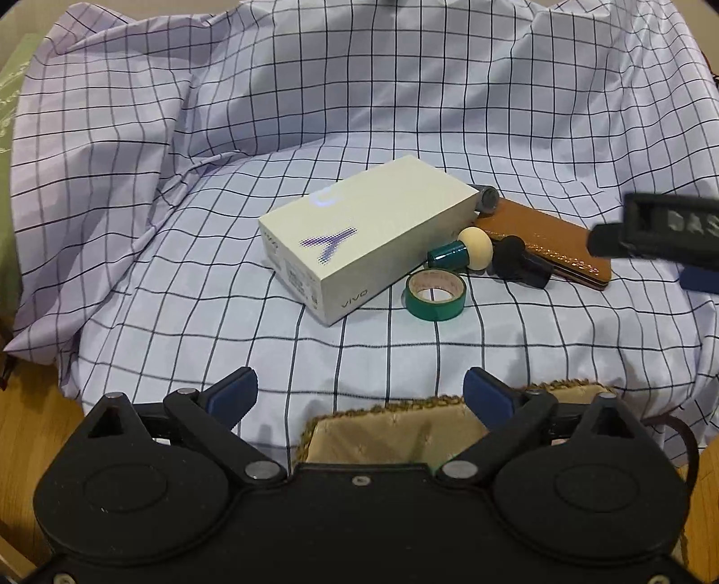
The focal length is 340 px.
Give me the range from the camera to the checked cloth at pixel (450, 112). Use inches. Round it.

The range from the camera to the checked cloth at pixel (450, 112) is 16 in.

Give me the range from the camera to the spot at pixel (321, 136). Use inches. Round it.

The range from the camera to the spot at pixel (321, 136) is 18 in.

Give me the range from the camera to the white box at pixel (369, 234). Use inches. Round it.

The range from the camera to the white box at pixel (369, 234) is 9 in.

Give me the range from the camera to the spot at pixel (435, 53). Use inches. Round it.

The range from the camera to the spot at pixel (435, 53) is 14 in.

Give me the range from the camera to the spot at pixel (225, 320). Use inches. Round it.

The range from the camera to the spot at pixel (225, 320) is 10 in.

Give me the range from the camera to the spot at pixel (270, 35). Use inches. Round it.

The range from the camera to the spot at pixel (270, 35) is 13 in.

